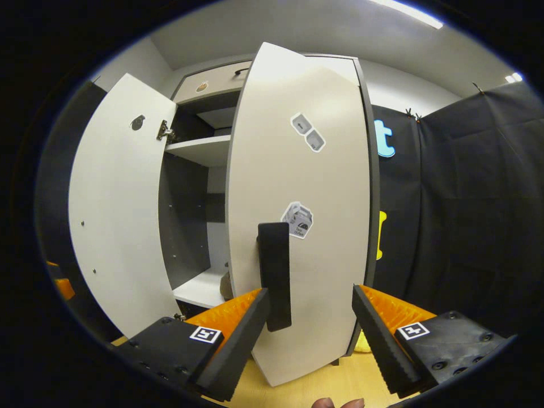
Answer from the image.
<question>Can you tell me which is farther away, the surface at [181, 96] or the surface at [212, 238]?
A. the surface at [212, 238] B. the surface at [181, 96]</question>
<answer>A. the surface at [212, 238]</answer>
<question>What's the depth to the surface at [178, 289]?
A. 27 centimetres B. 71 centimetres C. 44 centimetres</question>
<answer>C. 44 centimetres</answer>
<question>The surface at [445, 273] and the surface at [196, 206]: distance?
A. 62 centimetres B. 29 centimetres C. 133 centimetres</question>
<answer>C. 133 centimetres</answer>
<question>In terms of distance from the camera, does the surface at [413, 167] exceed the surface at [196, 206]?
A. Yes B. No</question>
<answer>A. Yes</answer>
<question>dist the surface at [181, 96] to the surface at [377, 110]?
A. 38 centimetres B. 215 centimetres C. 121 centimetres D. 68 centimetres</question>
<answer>C. 121 centimetres</answer>
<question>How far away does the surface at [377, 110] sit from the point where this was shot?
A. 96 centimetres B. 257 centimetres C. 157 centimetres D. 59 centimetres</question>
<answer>A. 96 centimetres</answer>
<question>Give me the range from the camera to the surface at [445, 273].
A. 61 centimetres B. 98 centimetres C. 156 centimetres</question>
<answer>A. 61 centimetres</answer>
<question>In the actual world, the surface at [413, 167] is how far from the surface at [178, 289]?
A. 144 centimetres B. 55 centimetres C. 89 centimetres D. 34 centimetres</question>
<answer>A. 144 centimetres</answer>
